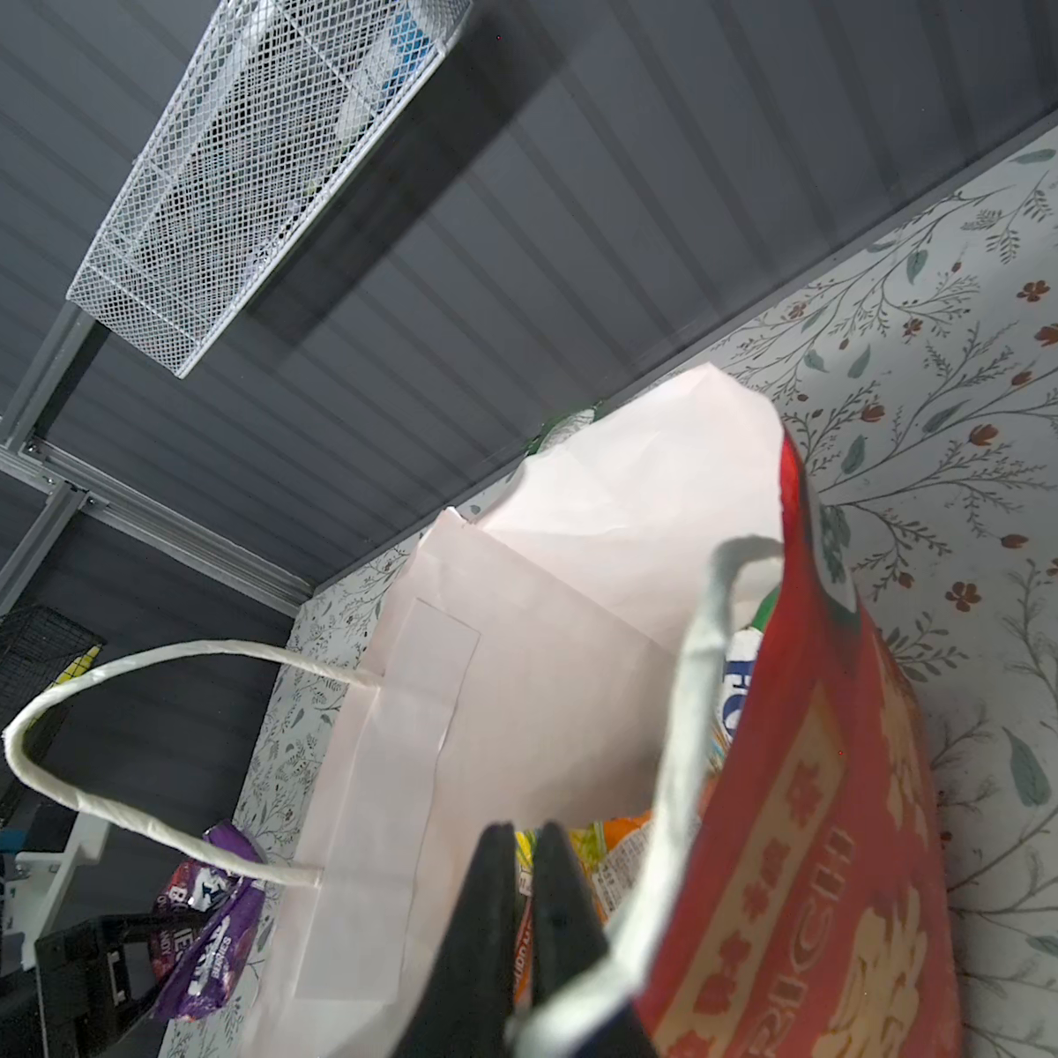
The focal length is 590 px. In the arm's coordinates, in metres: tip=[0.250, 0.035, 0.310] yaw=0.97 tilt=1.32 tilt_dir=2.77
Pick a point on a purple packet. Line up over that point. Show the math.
Purple packet: pixel (198, 960)
Going straight down, the gripper lands at: (532, 858)
Error right in the picture ≈ -0.409 m
Error up in the picture ≈ 0.043 m, ignoring height (the point only appears below the landing spot because of the viewpoint)
Picture right, in the arm's axes = (cos(yaw), sin(yaw)) = (cos(0.97), sin(0.97)) = (0.565, 0.825)
Picture up, in the arm's axes = (-sin(yaw), cos(yaw)) = (-0.825, 0.565)
Move = error right × picture right + error up × picture up = -0.409 × (0.565, 0.825) + 0.043 × (-0.825, 0.565) = (-0.267, -0.313) m
Target = tip + move = (0.250, 0.035) + (-0.267, -0.313) = (-0.017, -0.278) m
Distance to move = √((-0.267)² + (-0.313)²) = 0.411 m
Already lined up (within 0.02 m)? 0.411 ≥ 0.02, so no
